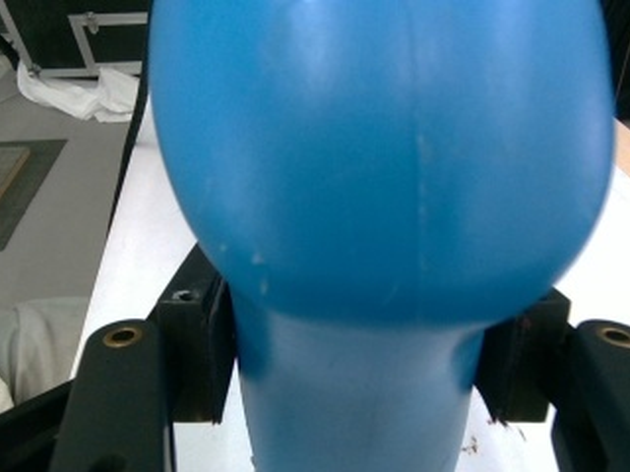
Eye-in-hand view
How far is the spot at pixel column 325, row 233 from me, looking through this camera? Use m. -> 0.05 m
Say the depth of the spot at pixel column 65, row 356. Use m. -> 0.41 m
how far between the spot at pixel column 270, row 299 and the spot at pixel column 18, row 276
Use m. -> 1.38 m
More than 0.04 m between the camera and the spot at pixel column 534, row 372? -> yes
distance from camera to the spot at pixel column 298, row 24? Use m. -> 0.04 m
